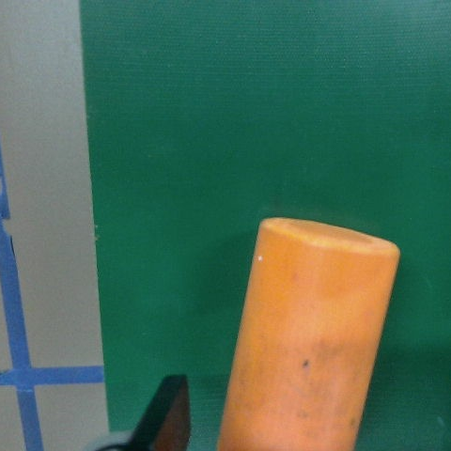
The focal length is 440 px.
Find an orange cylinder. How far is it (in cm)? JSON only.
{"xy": [307, 329], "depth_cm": 13.4}
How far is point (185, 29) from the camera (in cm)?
14.8
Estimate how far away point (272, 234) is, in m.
0.14
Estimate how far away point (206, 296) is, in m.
0.16
